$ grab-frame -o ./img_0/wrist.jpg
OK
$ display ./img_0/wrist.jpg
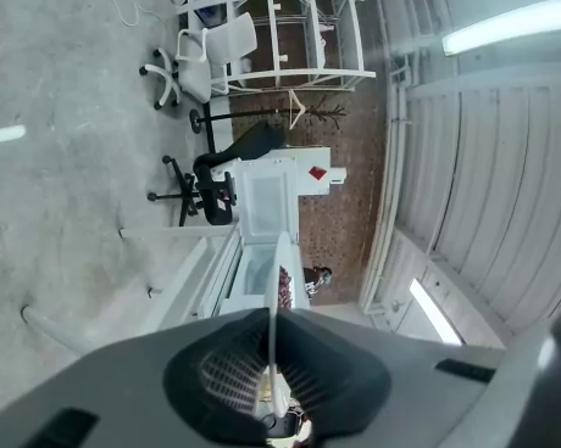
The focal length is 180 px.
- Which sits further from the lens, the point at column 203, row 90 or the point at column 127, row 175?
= point at column 203, row 90
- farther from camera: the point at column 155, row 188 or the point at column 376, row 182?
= point at column 376, row 182
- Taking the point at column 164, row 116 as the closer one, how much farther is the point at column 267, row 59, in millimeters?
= 490
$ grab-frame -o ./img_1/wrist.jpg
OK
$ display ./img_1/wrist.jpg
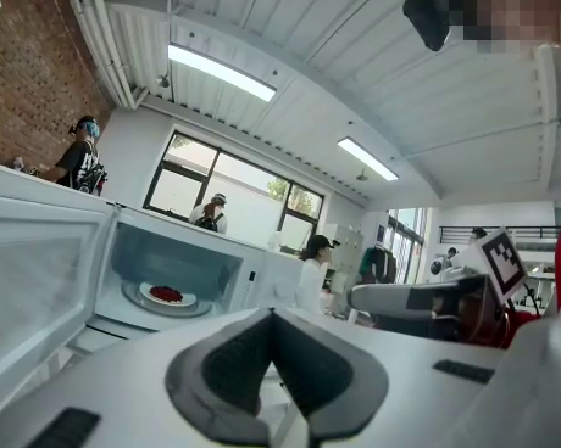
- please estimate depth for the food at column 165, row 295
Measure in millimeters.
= 387
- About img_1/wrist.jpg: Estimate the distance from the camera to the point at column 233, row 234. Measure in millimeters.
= 3197
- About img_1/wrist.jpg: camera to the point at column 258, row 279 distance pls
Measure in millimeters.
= 383
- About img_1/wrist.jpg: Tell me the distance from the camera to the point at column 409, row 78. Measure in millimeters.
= 1259
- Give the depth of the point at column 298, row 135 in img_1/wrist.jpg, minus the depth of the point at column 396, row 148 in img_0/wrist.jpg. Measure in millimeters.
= 830
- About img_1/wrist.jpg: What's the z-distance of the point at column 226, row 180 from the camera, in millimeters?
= 3085
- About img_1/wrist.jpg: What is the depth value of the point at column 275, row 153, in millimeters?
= 3164
